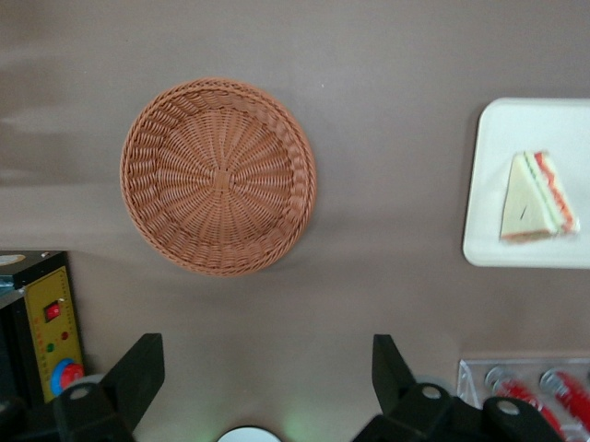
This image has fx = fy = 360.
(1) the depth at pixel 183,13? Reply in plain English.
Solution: The picture puts pixel 183,13 at a depth of 526 mm.
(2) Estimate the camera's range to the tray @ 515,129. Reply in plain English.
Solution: The tray @ 515,129 appears at a camera distance of 553 mm.
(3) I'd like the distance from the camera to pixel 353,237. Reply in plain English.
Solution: Pixel 353,237 has a depth from the camera of 600 mm.
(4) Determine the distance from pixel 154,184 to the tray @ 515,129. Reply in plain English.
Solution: A straight line from pixel 154,184 to the tray @ 515,129 would be 575 mm long.
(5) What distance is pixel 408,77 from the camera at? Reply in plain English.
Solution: Pixel 408,77 sits 540 mm from the camera.
